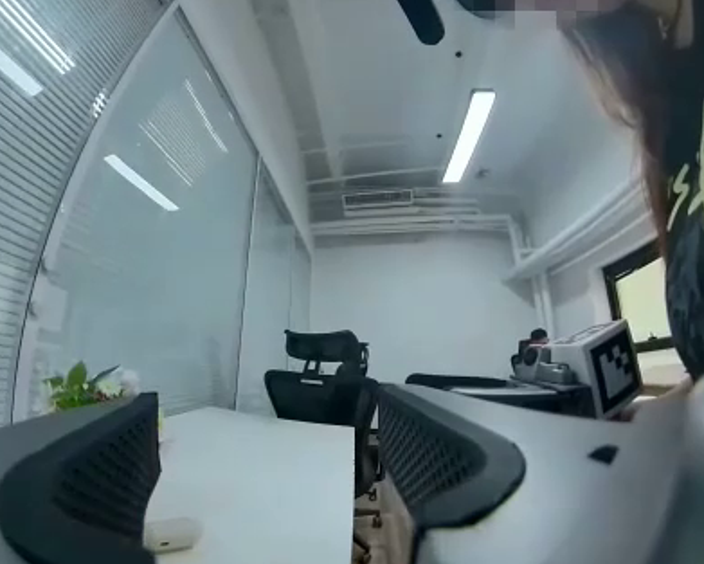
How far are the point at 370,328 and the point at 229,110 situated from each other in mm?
3026

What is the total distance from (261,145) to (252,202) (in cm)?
48.6

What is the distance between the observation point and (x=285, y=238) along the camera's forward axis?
2.398 m

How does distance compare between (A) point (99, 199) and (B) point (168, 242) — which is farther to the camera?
(B) point (168, 242)

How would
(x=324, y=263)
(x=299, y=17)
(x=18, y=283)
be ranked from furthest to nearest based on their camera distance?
(x=324, y=263) → (x=299, y=17) → (x=18, y=283)

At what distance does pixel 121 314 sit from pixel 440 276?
3764mm

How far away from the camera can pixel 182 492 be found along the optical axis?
0.342 meters

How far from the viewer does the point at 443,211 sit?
365.0 centimetres

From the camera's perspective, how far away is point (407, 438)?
0.272 ft

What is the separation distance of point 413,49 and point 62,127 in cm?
262.5

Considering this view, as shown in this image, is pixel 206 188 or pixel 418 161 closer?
pixel 206 188

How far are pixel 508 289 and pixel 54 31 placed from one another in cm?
466.4

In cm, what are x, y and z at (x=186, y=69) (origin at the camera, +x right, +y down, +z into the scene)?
(-63.2, -89.6, 77.4)

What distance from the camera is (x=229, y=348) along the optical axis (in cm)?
122.5

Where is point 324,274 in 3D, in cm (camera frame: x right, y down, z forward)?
(-36.9, -9.7, 380.6)

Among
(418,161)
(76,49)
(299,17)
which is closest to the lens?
(76,49)

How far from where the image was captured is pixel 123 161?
1.721 ft

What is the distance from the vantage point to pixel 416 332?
365.6 cm

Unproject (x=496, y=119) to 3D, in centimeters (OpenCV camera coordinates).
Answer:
(164.5, -164.9, 263.2)

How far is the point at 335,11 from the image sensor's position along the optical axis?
1542 mm

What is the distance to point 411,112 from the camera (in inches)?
102.94

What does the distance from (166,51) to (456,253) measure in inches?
155.97

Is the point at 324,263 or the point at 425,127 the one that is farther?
the point at 324,263
